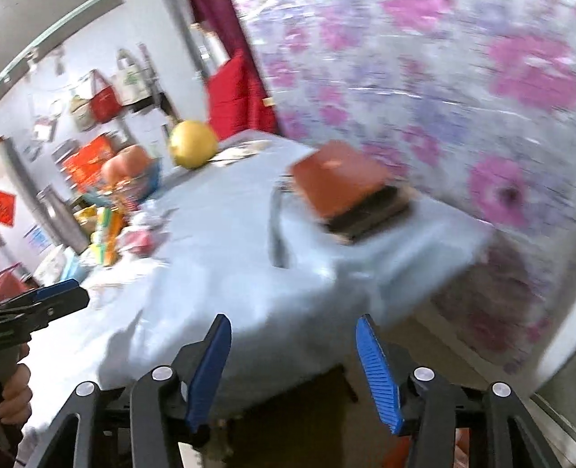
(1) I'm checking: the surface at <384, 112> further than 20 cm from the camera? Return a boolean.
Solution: true
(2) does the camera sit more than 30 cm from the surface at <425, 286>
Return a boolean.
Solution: false
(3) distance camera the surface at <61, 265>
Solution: 52.5 cm
